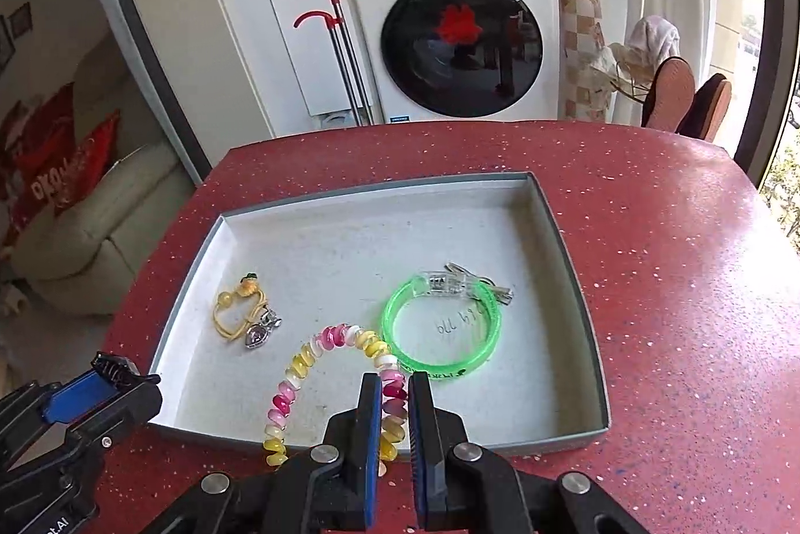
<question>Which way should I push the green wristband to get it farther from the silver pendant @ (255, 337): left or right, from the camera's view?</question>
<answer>right</answer>
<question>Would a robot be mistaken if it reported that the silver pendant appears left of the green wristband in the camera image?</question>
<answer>no</answer>
